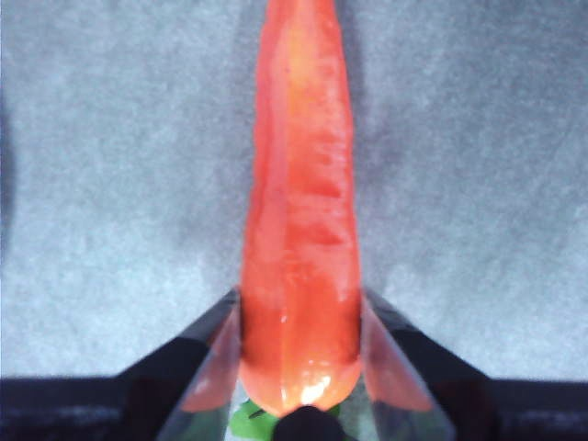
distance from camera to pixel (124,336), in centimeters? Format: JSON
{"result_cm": 16}

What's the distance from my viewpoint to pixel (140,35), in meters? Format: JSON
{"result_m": 0.14}

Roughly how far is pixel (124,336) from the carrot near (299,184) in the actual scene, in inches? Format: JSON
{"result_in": 4}

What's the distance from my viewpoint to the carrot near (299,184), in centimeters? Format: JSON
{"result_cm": 11}

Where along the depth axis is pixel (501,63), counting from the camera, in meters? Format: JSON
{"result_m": 0.13}

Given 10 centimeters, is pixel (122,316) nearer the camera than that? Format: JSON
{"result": false}

